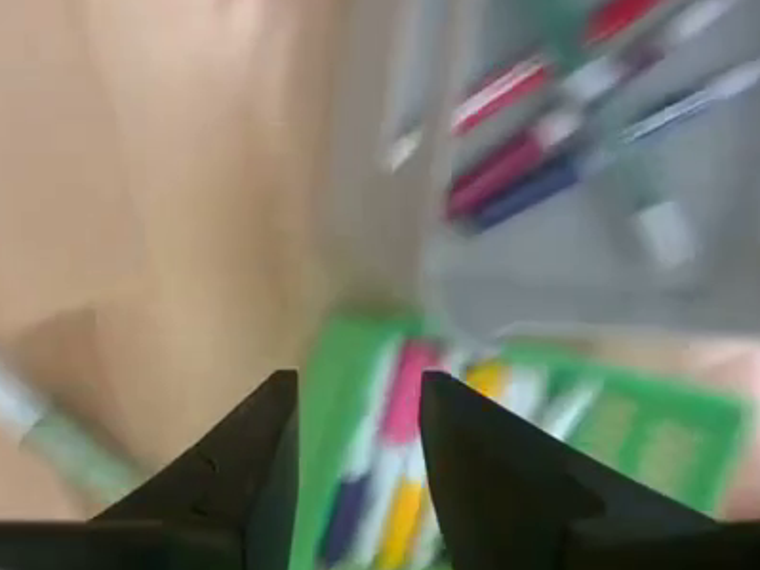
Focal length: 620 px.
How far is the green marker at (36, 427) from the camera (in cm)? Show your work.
Physical size ~ 1.5 cm
Edges: (23, 445), (54, 407)
Apparent size = sqrt((54 - 23)**2 + (445 - 407)**2) = 49 px
Distance = focal length * physical size / apparent size = 620 * 1.5 / 49 = 19.0 cm
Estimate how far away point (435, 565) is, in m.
0.23
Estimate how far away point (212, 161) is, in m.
0.19
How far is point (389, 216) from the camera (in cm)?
20.8
